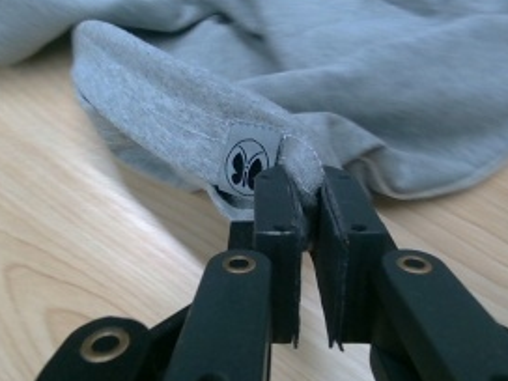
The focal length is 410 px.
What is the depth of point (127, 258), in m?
0.16
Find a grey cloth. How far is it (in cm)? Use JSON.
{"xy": [391, 58], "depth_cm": 18.1}
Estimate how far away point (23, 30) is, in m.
0.21
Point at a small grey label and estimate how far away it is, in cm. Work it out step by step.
Position in the image: (254, 139)
Edges: (241, 196), (257, 125)
Apparent size = sqrt((257 - 241)^2 + (196 - 125)^2) = 73 px
Physical size ≈ 2.2 cm
Depth = focal length * physical size / apparent size = 410 * 2.2 / 73 = 12.4 cm
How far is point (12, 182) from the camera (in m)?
0.19
